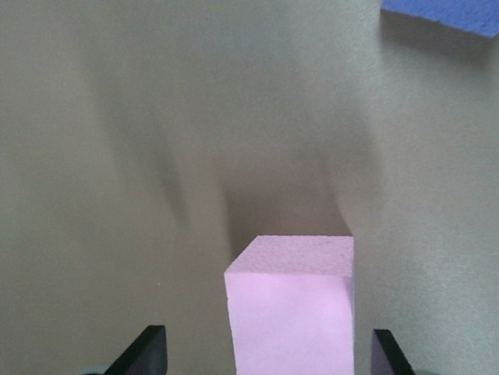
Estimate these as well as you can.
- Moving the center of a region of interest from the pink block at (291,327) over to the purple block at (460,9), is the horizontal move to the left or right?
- right
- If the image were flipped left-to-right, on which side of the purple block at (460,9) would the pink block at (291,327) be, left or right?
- right
